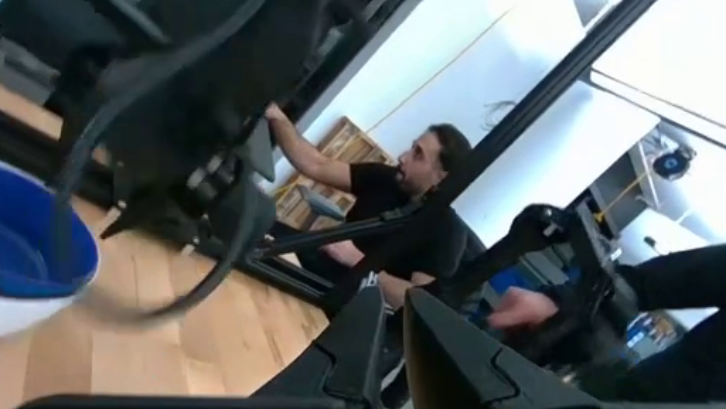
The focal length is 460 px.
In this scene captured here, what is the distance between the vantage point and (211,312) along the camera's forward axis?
548 millimetres

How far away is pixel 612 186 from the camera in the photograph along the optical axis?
5.68 meters

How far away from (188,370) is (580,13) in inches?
154.69

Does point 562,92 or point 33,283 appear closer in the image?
point 33,283

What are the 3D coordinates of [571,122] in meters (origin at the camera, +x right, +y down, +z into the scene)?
(1.661, -0.654, 3.741)

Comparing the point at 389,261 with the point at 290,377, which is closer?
the point at 290,377

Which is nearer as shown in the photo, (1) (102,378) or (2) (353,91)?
(1) (102,378)

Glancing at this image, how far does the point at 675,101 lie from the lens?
9.383 feet

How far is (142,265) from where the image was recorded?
20.28 inches

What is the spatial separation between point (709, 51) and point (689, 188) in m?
2.50

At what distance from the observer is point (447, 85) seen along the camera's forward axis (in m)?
3.65

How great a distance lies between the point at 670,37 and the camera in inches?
115.31

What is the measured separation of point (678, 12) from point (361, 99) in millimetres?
2085

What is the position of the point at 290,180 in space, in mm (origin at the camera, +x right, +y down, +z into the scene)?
(-578, -190, 3660)

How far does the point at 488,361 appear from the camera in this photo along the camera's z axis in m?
0.07

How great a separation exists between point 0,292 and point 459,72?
3644 millimetres

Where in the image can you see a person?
[379,191]

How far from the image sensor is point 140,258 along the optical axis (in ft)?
1.71
